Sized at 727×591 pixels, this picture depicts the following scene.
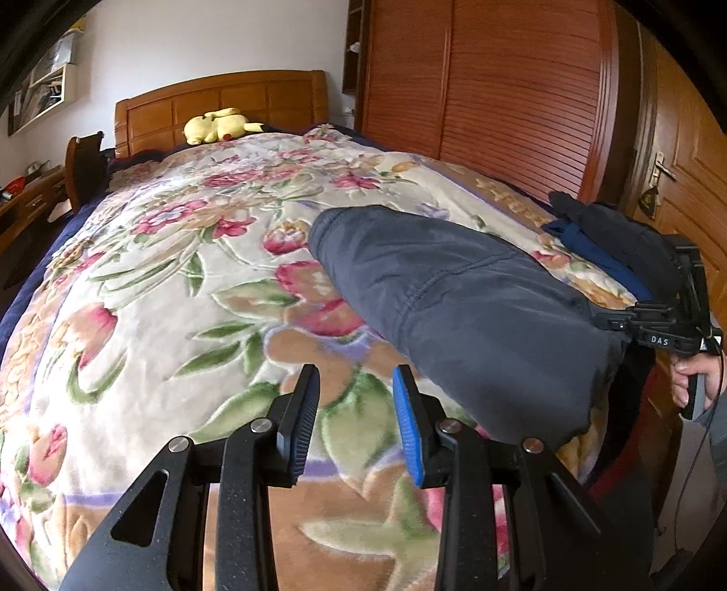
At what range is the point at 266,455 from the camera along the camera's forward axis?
0.224 ft

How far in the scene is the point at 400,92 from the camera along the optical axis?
1.095m

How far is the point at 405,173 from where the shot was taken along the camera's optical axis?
0.752 metres

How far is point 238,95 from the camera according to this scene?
50.21 inches

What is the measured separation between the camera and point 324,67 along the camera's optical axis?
1434mm

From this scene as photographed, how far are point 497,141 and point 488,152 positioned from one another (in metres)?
0.062

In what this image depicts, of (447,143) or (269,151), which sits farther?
(269,151)

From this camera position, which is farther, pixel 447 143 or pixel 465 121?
pixel 447 143

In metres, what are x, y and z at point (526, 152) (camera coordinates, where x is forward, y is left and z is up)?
(0.696, -0.559, 0.505)

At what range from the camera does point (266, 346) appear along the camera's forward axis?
280 mm

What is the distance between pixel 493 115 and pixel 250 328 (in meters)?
1.026

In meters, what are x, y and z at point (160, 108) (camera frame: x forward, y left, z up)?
(1.064, 1.194, 1.201)

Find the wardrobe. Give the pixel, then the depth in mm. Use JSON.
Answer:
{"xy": [500, 91], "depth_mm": 665}

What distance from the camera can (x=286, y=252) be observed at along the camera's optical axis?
0.434 metres

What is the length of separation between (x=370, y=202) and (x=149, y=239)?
0.505 metres

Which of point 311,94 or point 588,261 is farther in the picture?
point 311,94

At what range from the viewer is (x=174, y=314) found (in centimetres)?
30.6

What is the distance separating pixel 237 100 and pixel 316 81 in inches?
21.40
